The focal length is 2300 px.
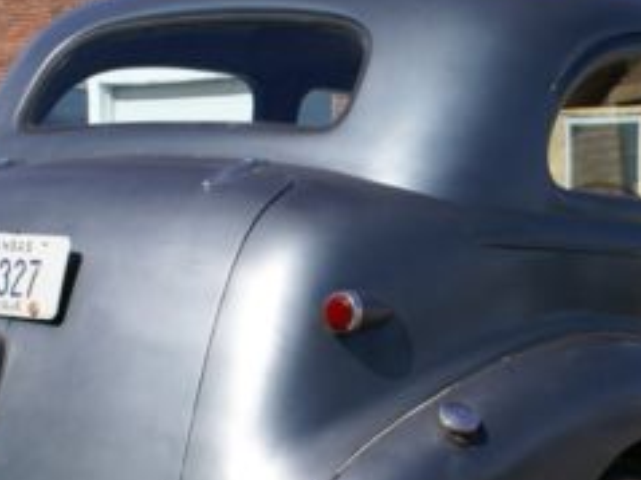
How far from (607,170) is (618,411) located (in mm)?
754

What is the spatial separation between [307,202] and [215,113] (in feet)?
2.50

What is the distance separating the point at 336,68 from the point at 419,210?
65cm

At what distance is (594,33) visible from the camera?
5.41m

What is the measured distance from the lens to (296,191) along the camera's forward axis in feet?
15.7

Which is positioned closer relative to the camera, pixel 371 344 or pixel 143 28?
pixel 371 344

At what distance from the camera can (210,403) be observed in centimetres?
460

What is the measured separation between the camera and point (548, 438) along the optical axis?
462 centimetres

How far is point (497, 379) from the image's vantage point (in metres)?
4.68

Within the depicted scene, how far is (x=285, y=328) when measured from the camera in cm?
458

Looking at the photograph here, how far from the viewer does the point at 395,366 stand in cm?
462

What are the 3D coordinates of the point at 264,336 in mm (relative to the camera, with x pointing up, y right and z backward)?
(-192, -111, -4582)

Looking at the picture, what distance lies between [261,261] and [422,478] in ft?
1.83

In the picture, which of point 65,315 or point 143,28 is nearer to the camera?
point 65,315

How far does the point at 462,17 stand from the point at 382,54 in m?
0.20

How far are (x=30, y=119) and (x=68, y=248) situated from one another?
98 cm

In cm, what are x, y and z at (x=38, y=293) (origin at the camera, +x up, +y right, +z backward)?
(-11, -59, -487)

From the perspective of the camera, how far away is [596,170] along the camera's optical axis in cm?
531

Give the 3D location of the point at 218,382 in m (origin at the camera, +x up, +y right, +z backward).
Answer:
(-0.28, -0.20, -4.61)

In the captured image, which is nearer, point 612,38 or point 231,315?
point 231,315

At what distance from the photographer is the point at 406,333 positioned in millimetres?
4651
